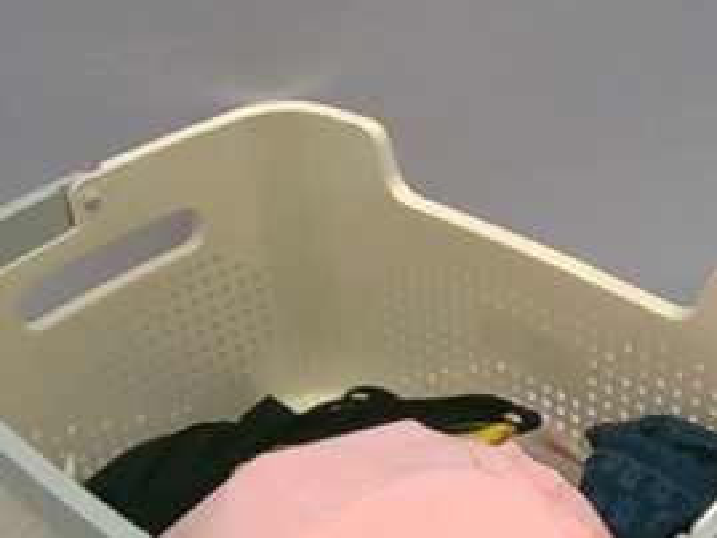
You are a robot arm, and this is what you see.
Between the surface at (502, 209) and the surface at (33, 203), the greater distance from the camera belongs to the surface at (502, 209).
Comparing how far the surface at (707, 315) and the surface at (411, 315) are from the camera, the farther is the surface at (411, 315).
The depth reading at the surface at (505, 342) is 61 centimetres.
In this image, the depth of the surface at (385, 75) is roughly 65 centimetres.
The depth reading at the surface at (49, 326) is 60 centimetres.
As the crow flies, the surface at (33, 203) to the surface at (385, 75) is 20 centimetres.
